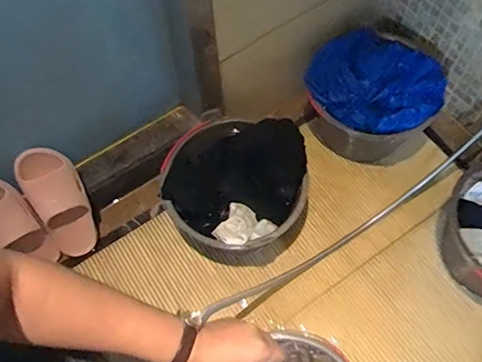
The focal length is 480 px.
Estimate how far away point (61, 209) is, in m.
0.911
